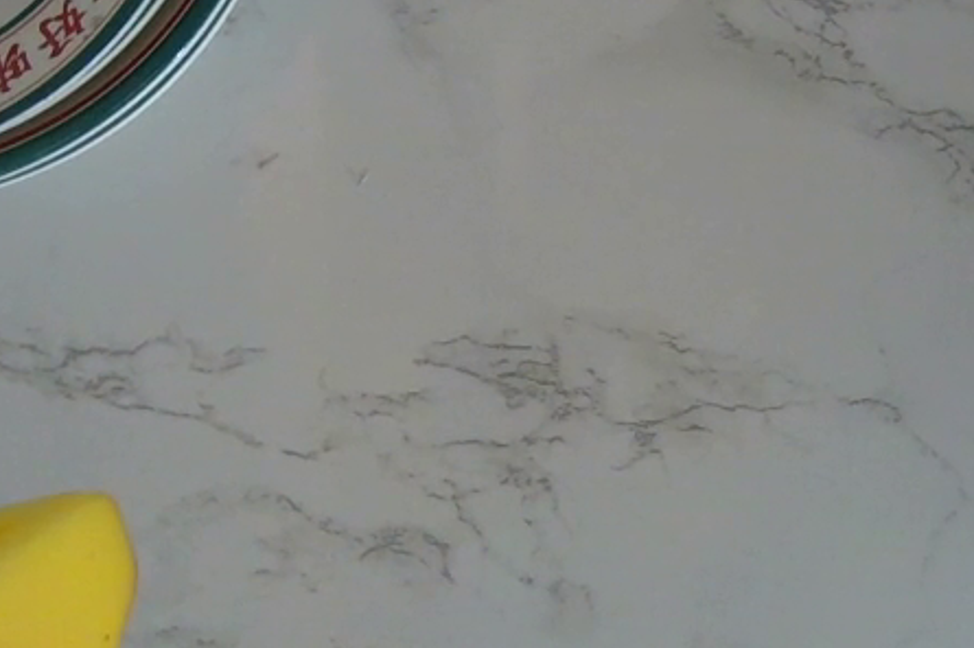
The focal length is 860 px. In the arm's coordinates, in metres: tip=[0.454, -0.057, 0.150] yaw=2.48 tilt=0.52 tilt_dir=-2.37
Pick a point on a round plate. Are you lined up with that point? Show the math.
Round plate: pixel (16, 22)
Going straight down, the gripper lands at: (526, 389)
Offset right in the image ≈ -0.119 m
Offset up in the image ≈ 0.087 m
Image right, in the arm's axes = (cos(yaw), sin(yaw)) = (cos(2.48), sin(2.48)) = (-0.789, 0.614)
Image up, in the arm's axes = (-sin(yaw), cos(yaw)) = (-0.614, -0.789)
Move = offset right × image right + offset up × image up = -0.119 × (-0.789, 0.614) + 0.087 × (-0.614, -0.789) = (0.040, -0.142) m
Goal = tip + move = (0.454, -0.057) + (0.040, -0.142) = (0.494, -0.199) m
Length of the move = √(0.040² + (-0.142)²) = 0.148 m
Lined up (within 0.02 m)? 0.148 ≥ 0.02, so no
